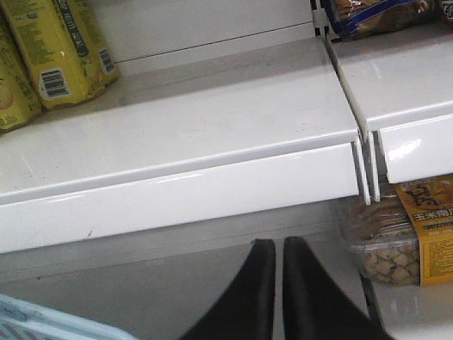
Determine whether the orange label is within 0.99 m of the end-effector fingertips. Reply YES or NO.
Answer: YES
